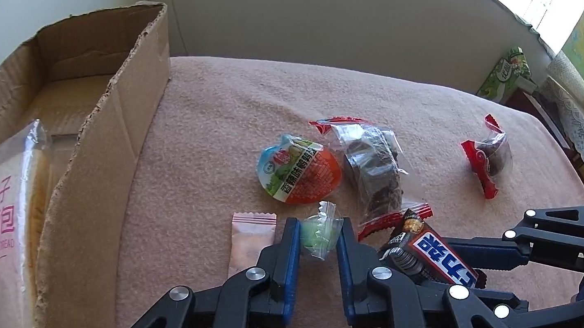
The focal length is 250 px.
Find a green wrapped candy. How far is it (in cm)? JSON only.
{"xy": [318, 237], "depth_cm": 10.8}
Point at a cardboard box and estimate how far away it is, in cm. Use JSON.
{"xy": [105, 134], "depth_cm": 7.4}
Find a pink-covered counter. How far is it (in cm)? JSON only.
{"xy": [225, 117], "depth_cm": 16.1}
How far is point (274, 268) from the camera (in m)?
0.082
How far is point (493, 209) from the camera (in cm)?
17.5
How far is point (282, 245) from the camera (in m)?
0.096
